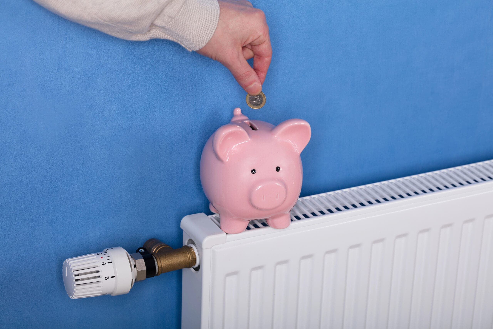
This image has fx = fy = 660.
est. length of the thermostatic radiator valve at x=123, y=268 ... 154 millimetres
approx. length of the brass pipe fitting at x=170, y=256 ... 63 millimetres
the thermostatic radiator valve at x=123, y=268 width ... 51 millimetres
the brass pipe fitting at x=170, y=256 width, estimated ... 30 millimetres
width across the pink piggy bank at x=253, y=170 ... 117 millimetres
